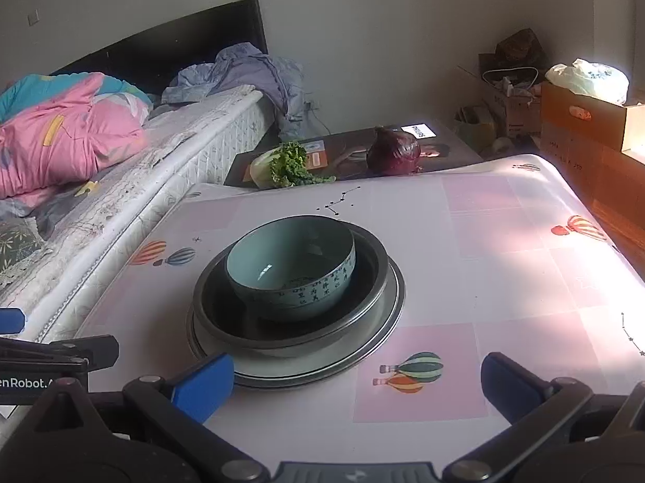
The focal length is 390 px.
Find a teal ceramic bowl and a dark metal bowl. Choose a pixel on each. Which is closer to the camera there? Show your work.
Teal ceramic bowl: at (292, 270), depth: about 37.8 cm
Dark metal bowl: at (371, 265), depth: about 33.0 cm
Compare the depths: 33.0 < 37.8
Closer: dark metal bowl
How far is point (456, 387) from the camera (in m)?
0.28
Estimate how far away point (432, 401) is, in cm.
27.2
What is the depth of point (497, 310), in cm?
33.6
